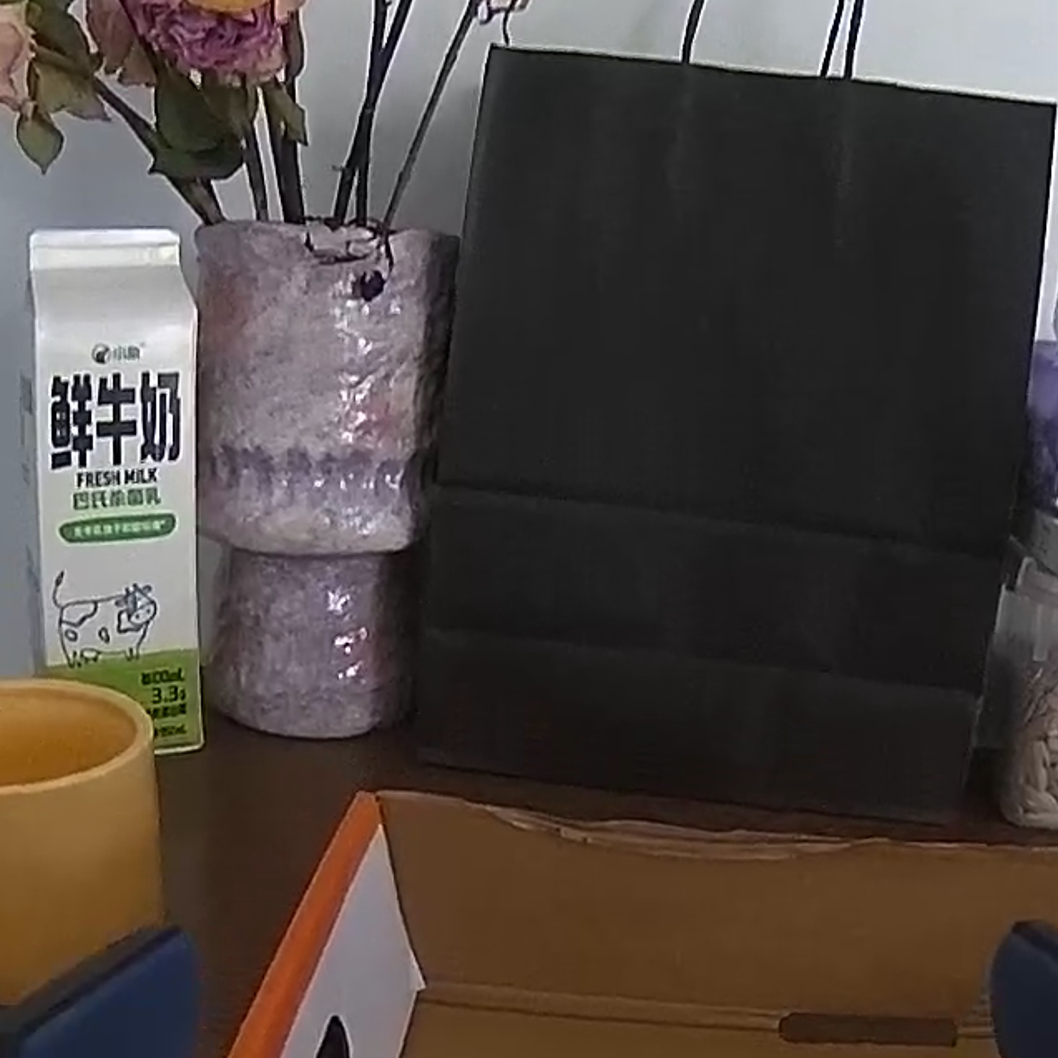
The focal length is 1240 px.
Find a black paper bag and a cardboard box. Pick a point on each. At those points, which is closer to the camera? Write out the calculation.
Black paper bag: pixel (739, 346), depth ≈ 51.6 cm
Cardboard box: pixel (519, 1037), depth ≈ 36.1 cm
Depths: 36.1 < 51.6
Answer: cardboard box
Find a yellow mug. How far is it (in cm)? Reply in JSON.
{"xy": [20, 826], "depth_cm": 32.3}
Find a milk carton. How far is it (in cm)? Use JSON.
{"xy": [112, 301], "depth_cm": 48.1}
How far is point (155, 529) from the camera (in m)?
0.509
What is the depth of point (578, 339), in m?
0.523
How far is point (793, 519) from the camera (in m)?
0.528
